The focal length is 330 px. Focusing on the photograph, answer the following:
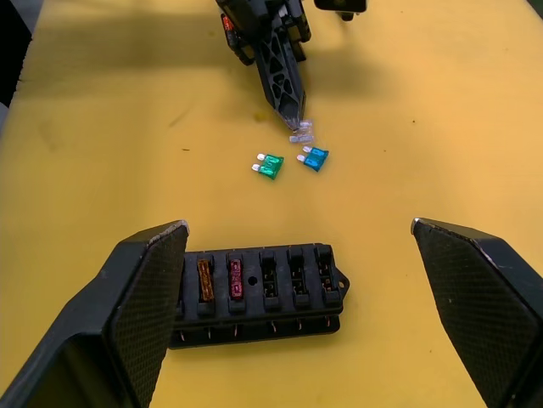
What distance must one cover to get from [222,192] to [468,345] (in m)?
0.168

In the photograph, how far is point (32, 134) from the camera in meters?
0.228

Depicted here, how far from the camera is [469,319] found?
77 millimetres

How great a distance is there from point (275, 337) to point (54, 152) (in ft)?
0.621

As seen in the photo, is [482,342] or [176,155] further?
[176,155]

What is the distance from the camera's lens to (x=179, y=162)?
228 mm

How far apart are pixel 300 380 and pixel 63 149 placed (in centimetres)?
21.2

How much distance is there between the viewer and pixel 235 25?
0.800ft

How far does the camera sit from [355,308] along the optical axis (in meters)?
0.193

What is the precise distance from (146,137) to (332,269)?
0.520 feet

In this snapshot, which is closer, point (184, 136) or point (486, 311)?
point (486, 311)

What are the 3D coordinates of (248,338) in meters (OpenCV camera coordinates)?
(-0.012, 0.072, 0.173)

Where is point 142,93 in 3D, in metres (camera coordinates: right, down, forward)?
(-0.100, -0.084, 0.256)

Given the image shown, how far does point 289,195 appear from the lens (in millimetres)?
225

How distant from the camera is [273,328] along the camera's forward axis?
171mm

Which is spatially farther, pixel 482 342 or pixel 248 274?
pixel 248 274

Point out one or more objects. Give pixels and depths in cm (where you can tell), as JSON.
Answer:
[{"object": "green fuse", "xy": [270, 167], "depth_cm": 23.2}, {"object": "teal fuse", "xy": [314, 156], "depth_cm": 23.8}, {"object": "clear grey fuse", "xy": [301, 133]}, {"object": "red fuse", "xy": [236, 277], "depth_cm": 16.4}]

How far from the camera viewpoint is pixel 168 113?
24.9cm
